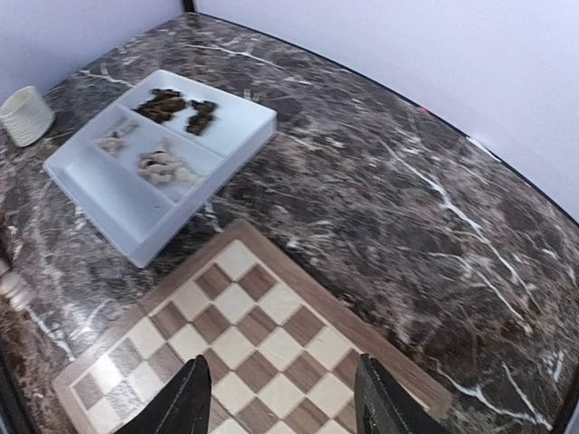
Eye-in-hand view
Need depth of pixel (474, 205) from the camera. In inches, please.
14.1 inches.
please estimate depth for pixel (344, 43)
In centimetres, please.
52.0 centimetres.
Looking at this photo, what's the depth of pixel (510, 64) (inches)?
12.5 inches.
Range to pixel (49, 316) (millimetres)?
296 millimetres.
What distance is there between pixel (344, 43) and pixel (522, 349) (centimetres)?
57.0 centimetres.
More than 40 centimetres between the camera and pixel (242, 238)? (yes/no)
No.
